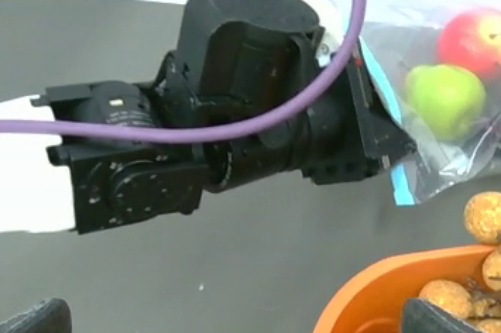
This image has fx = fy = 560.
Q1. In a vertically flipped version of this photo, is the orange bin at <359, 315> on the right or left?
A1. right

Q2. If I poke the green fruit at <448, 95> on its left side, will it slide toward the centre of the photo?
A2. no

Q3. If you crop this photo from the top edge downward, is the green fruit at <448, 95> the last of the two to be cut away, compared with the red apple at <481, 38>?
A3. yes

Q4. If a loop walks image rows from top to bottom, which of the green fruit at <448, 95> or the red apple does it hit first?
A4. the red apple

Q5. Trimming one side off the image so that the part of the orange bin at <359, 315> is cut out, which side goes, the left or right?
A5. right

